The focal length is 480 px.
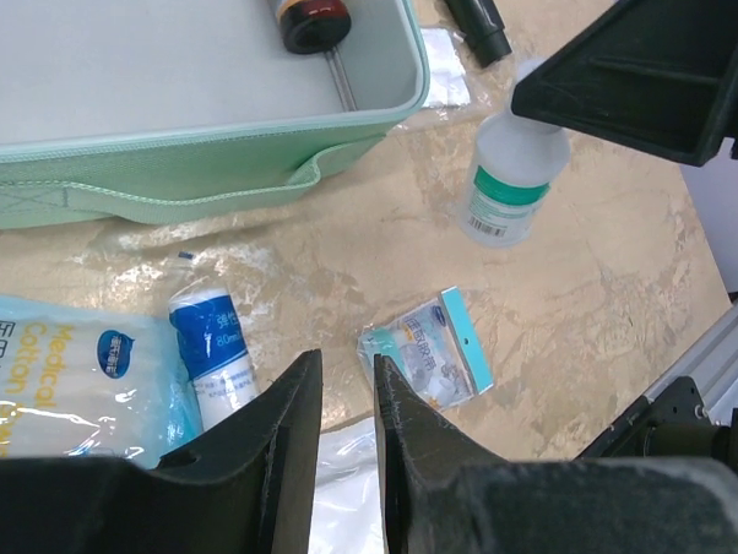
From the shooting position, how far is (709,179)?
1.834 ft

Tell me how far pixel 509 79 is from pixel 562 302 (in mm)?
209

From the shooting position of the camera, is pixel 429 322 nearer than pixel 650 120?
No

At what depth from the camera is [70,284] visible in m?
0.23

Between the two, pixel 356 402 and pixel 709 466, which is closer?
pixel 709 466

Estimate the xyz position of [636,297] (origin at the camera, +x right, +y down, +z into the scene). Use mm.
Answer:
(268, 20, 472)

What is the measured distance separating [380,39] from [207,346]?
0.670ft

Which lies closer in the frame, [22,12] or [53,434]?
[53,434]

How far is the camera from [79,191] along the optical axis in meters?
0.19

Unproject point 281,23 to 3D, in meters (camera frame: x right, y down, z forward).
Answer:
(-0.054, -0.155, 0.293)

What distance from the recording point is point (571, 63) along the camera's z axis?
17.5 cm

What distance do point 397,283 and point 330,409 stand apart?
9.7 centimetres

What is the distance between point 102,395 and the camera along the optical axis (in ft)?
0.71

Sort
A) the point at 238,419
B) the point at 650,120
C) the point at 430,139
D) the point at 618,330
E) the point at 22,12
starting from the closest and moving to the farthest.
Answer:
1. the point at 238,419
2. the point at 650,120
3. the point at 22,12
4. the point at 430,139
5. the point at 618,330

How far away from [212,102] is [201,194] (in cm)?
6.6

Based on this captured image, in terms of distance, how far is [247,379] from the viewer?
24.2 cm

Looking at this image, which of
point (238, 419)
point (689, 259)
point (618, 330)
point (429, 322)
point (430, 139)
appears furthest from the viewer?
point (689, 259)

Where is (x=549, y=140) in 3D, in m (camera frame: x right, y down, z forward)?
(0.081, -0.061, 0.212)

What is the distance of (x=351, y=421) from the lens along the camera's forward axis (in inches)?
11.62

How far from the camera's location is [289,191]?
24.1cm

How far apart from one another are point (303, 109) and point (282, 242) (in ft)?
0.29

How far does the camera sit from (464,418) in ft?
1.11

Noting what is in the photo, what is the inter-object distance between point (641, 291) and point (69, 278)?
49.0 centimetres
